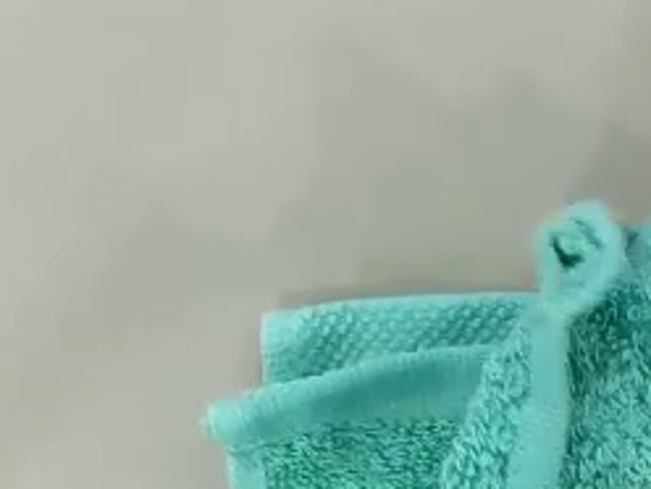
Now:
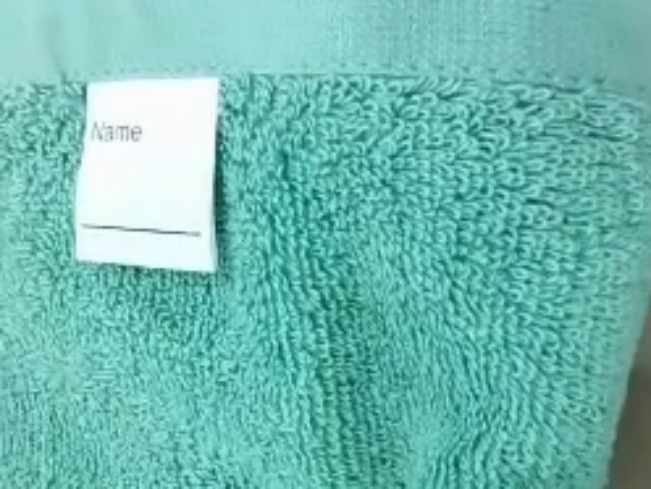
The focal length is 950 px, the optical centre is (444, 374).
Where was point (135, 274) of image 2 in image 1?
out of view
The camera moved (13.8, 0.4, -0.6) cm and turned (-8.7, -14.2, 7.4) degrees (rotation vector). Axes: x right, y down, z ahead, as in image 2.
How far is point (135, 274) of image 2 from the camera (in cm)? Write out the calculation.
Match in image 1: out of view, so can't triangulate
Depth ≈ 14.8 cm
